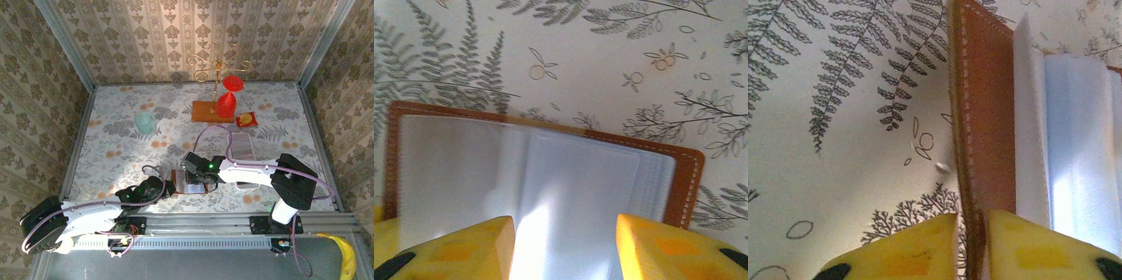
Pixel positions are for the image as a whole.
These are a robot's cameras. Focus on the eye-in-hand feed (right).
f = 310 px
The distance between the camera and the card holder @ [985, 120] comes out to 9.5cm.
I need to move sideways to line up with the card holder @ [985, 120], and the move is 0.3cm to the right.
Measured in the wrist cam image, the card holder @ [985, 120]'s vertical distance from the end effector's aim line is 2.8cm up.
